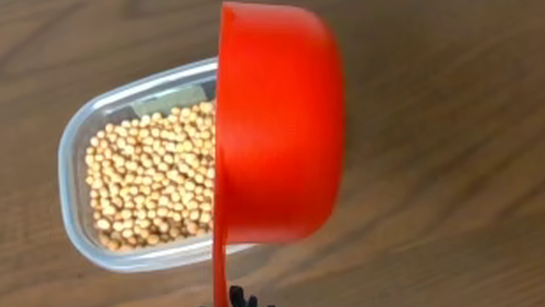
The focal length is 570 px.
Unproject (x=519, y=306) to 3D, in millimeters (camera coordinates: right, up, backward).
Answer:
(142, -88, -346)

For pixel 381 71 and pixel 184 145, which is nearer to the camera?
pixel 184 145

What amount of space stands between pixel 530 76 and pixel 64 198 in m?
0.314

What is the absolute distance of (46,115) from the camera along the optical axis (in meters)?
0.448

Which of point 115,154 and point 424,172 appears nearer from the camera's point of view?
point 115,154

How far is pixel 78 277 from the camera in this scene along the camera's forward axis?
39.1 centimetres

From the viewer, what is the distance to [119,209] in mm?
349

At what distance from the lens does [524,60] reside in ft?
1.335

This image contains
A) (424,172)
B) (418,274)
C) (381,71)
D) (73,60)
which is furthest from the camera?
(73,60)

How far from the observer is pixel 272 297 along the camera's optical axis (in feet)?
1.205

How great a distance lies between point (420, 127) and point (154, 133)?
0.586 feet

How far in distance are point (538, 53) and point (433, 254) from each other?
0.524 ft

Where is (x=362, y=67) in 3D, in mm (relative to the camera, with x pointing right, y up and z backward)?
(63, 62, -422)

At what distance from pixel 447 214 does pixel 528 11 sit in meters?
0.162

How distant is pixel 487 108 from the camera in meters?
0.397

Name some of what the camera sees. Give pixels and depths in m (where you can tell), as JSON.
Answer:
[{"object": "red scoop", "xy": [276, 124]}, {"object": "tub", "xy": [73, 179], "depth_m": 0.343}]

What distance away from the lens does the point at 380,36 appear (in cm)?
43.1

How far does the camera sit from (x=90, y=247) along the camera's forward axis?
321mm
